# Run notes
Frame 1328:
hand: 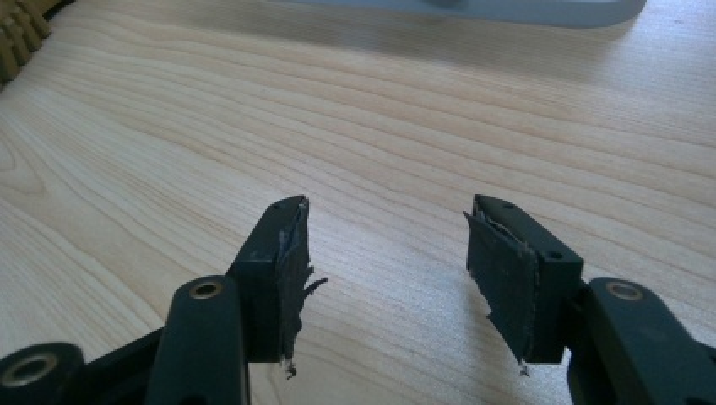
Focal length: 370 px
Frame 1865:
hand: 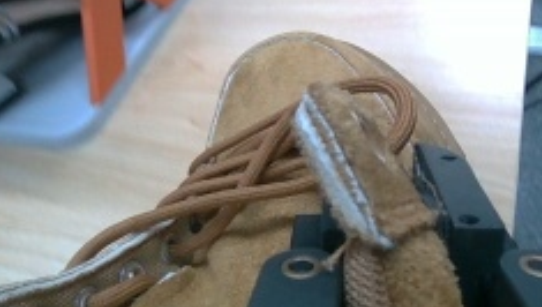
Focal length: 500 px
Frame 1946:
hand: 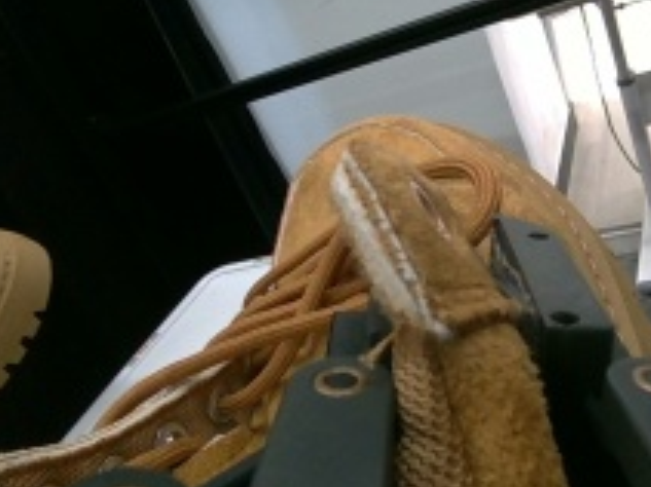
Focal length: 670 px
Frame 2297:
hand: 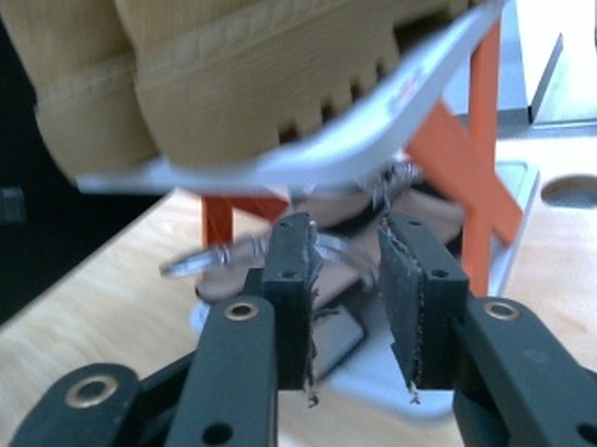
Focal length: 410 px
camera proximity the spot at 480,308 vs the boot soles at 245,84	The spot at 480,308.
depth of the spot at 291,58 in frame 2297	13.9 cm.
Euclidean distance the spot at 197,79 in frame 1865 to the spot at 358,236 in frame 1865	30.8 cm.
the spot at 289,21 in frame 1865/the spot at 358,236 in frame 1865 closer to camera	The spot at 358,236 in frame 1865.
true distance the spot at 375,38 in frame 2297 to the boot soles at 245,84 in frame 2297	5.5 cm.
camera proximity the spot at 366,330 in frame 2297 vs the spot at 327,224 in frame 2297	The spot at 366,330 in frame 2297.
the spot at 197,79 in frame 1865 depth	37.2 cm.
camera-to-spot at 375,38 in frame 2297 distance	15.4 cm.
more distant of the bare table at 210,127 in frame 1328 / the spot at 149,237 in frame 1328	The bare table at 210,127 in frame 1328.
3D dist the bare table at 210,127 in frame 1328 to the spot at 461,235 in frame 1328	14.1 cm.
